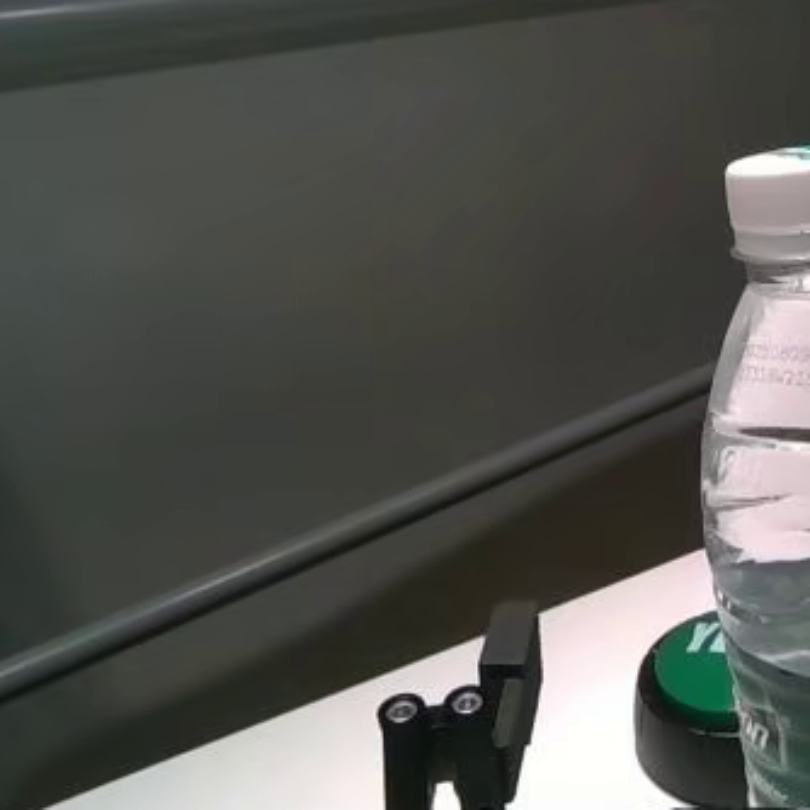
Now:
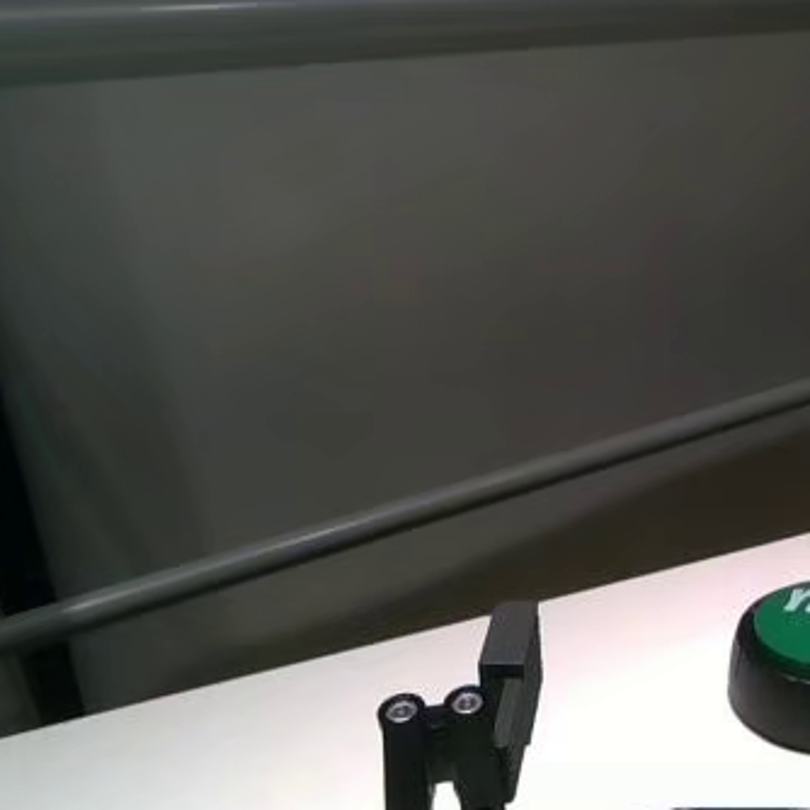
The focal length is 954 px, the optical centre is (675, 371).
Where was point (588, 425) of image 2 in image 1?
[487, 433]
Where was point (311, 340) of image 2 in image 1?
[169, 377]
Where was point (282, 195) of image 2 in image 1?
[116, 222]
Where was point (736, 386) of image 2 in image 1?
[639, 375]
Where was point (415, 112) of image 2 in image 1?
[259, 119]
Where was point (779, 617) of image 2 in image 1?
[682, 659]
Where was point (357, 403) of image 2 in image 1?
[230, 439]
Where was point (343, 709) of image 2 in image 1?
out of view
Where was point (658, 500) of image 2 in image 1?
[570, 502]
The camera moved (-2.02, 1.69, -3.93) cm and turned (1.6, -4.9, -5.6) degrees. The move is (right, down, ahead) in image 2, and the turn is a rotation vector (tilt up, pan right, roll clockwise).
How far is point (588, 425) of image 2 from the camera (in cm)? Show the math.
Same point in image 1: (487, 433)
Lens distortion: small
Corrected for the turn = (487, 433) rotated by (-1.6, 4.9, 5.6) degrees = (564, 444)
Shift in x = 564 - 588 = -24 px
Pixels from centre = 564 - 675 = -111 px
Depth = (focal length * move right - pixels from centre * move ahead) / shift = (954 * (-2.02) - (-111) * (-3.93)) / (-24) = (-1927.08 - 436.23) / (-24) = -2363.31 / (-24) = 98.5 cm
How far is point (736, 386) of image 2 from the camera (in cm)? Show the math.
Same point in image 1: (639, 375)
Lens distortion: small
Corrected for the turn = (639, 375) rotated by (-1.6, 4.9, 5.6) degrees = (719, 402)
Shift in x = 719 - 736 = -17 px
Pixels from centre = 719 - 675 = 44 px
Depth = (focal length * move right - pixels from centre * move ahead) / shift = (954 * (-2.02) - 44 * (-3.93)) / (-17) = (-1927.08 - (-172.92)) / (-17) = -1754.16 / (-17) = 103.2 cm
